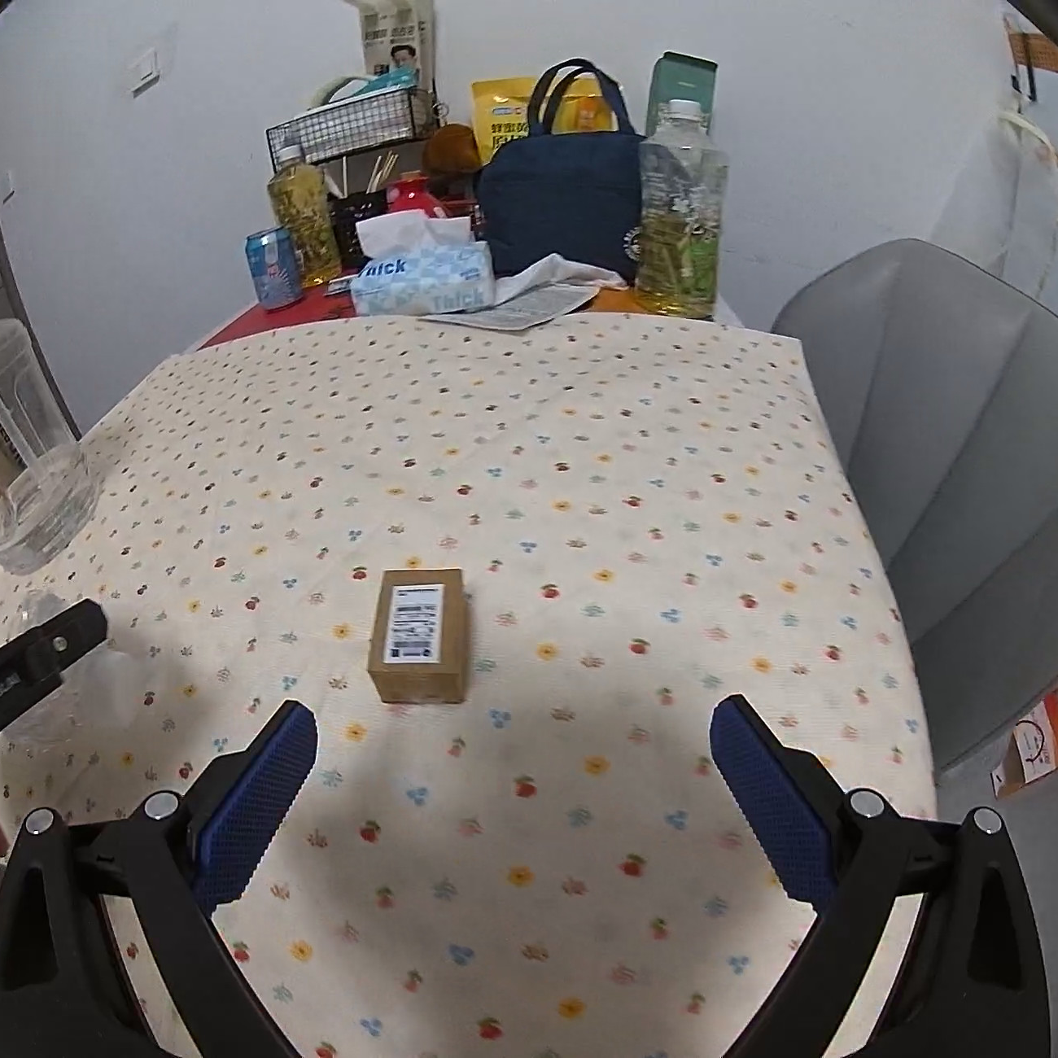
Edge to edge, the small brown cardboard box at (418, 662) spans 3.4 centimeters.
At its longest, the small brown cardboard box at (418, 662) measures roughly 5.0 centimeters.
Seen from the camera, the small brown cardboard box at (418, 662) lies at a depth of 16.3 centimeters.
